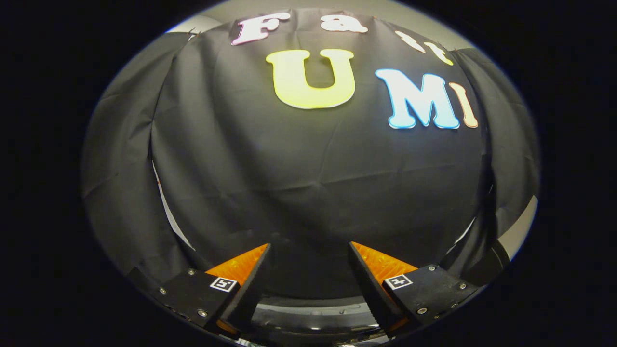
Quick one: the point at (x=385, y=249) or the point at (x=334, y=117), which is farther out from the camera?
The point at (x=385, y=249), it's more distant.
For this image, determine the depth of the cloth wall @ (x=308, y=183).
19.4 inches.
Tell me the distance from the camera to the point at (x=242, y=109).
Close to 16.5 inches.
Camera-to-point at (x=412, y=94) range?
Roughly 17.1 inches from the viewpoint.
